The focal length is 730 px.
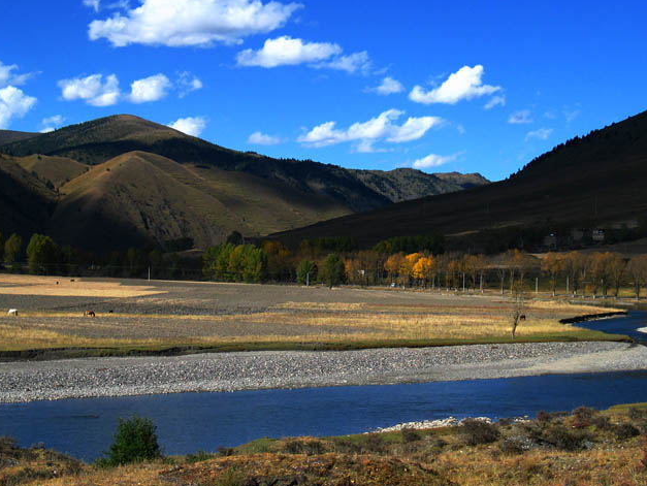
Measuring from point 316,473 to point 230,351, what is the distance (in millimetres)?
36499

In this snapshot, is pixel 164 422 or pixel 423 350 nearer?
pixel 164 422

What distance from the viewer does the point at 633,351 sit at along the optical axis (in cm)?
5641

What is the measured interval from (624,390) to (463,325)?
35.2 metres

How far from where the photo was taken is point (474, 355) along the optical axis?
52.7 m

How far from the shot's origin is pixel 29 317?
7321 centimetres

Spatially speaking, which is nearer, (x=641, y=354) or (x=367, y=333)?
(x=641, y=354)

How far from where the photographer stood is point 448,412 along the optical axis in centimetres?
3223

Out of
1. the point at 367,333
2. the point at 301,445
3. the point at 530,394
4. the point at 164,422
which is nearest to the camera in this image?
the point at 301,445

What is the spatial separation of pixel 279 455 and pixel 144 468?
3251 mm

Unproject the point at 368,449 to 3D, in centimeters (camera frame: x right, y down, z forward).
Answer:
(138, 625, 2215)

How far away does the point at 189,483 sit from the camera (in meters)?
15.0

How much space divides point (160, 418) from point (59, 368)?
15087 millimetres

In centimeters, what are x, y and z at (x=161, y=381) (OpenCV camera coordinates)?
(-869, 743, 3943)

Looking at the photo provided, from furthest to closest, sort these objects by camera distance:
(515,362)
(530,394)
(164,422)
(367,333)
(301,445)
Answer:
1. (367,333)
2. (515,362)
3. (530,394)
4. (164,422)
5. (301,445)

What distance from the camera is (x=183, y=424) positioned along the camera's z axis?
95.3 feet

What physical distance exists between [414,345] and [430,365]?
31.9 ft

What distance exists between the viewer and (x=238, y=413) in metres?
31.5

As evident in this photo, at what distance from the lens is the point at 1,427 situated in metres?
27.9

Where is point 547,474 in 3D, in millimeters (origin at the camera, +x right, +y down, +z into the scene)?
(5042, 5208, 16413)

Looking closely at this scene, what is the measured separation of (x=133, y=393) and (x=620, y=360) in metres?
33.4

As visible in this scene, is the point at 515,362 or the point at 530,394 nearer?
the point at 530,394

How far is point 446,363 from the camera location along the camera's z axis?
48505 millimetres
